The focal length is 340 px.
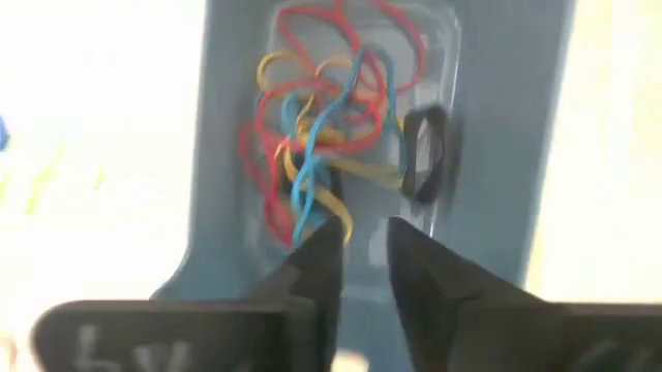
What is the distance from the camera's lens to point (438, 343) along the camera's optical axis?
0.224 ft

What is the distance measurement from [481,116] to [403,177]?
2.01 inches

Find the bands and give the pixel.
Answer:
(322,123)

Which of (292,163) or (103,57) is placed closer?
(292,163)

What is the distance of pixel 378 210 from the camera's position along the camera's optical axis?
0.634 ft

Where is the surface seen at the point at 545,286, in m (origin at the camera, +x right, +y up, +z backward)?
(0.125, -0.058, -0.193)

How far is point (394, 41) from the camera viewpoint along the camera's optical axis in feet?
0.606

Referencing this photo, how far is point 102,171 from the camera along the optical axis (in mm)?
213

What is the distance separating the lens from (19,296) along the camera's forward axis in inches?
8.88

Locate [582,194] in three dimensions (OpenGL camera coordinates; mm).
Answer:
(142, -5, -187)

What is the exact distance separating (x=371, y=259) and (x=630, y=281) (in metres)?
0.147

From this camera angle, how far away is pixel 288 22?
0.188m

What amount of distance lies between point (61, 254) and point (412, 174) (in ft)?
0.763

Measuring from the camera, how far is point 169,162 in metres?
0.208

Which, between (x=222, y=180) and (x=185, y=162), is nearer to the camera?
(x=222, y=180)

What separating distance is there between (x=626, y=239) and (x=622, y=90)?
0.083 meters

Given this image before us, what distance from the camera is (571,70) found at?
18.2 cm

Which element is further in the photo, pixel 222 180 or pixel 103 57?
pixel 103 57
